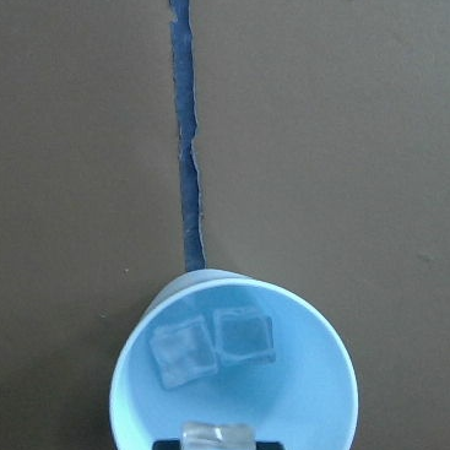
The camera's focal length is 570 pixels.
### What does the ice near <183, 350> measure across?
25 mm.

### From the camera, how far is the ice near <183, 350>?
246 mm.

